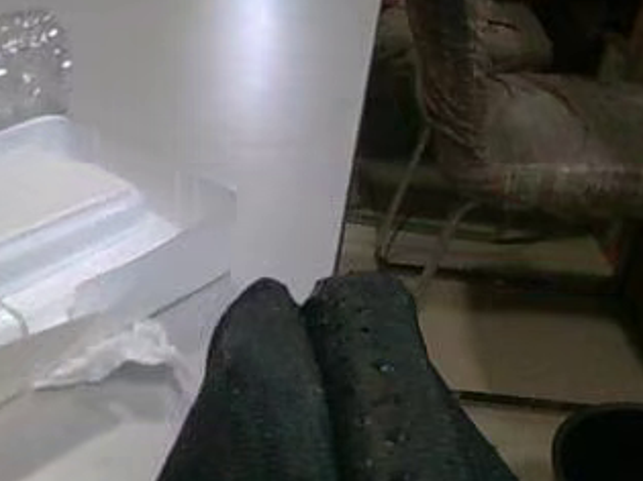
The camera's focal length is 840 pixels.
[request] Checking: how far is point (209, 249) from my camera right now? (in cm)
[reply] around 29.4 centimetres
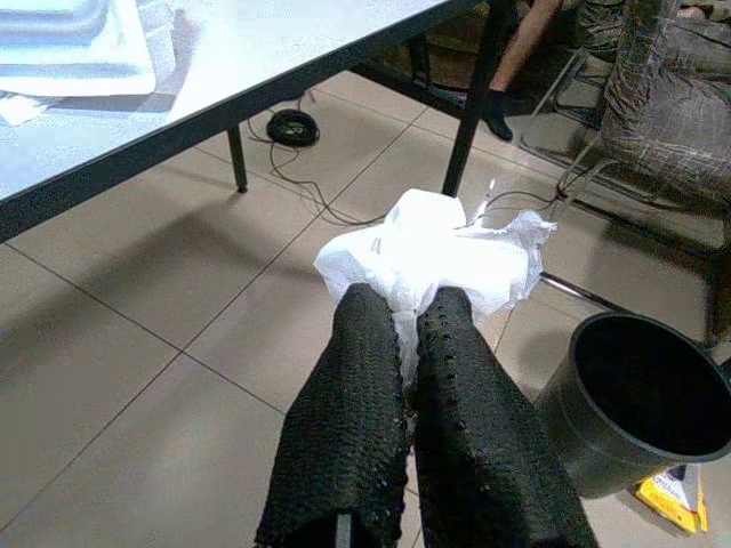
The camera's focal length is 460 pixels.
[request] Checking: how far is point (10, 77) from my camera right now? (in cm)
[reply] around 21.9 centimetres
